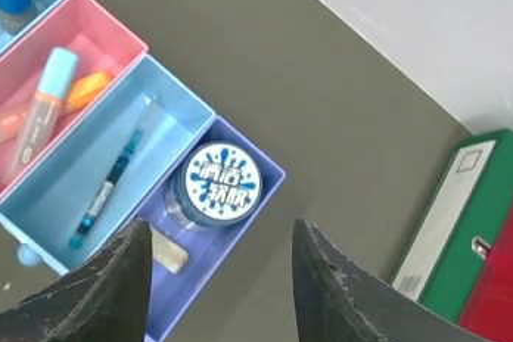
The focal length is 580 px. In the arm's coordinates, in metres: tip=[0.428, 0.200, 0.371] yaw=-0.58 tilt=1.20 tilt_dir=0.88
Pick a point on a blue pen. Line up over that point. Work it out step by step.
Blue pen: at (149, 115)
Where the gripper would land: (105, 305)
Gap right in the image ≈ 0.025 m
Gap up in the image ≈ 0.164 m
Image right, in the arm's axes = (cos(yaw), sin(yaw)) = (cos(-0.58), sin(-0.58)) = (0.836, -0.548)
Image up, in the arm's axes = (-sin(yaw), cos(yaw)) = (0.548, 0.836)
Move = gap right × image right + gap up × image up = 0.025 × (0.836, -0.548) + 0.164 × (0.548, 0.836) = (0.111, 0.123) m
Target = tip + move = (0.428, 0.200) + (0.111, 0.123) = (0.539, 0.323) m
Length of the move = √(0.111² + 0.123²) = 0.166 m
Lined up to begin with (within 0.02 m)? 0.166 ≥ 0.02, so no
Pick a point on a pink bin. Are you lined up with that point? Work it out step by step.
Pink bin: at (80, 27)
Where the gripper would land: (105, 305)
Gap right in the image ≈ -0.040 m
Gap up in the image ≈ 0.233 m
Image right, in the arm's axes = (cos(yaw), sin(yaw)) = (cos(-0.58), sin(-0.58)) = (0.836, -0.548)
Image up, in the arm's axes = (-sin(yaw), cos(yaw)) = (0.548, 0.836)
Move = gap right × image right + gap up × image up = -0.040 × (0.836, -0.548) + 0.233 × (0.548, 0.836) = (0.094, 0.217) m
Target = tip + move = (0.428, 0.200) + (0.094, 0.217) = (0.522, 0.417) m
Length of the move = √(0.094² + 0.217²) = 0.236 m
Lined up (within 0.02 m)? 0.236 ≥ 0.02, so no
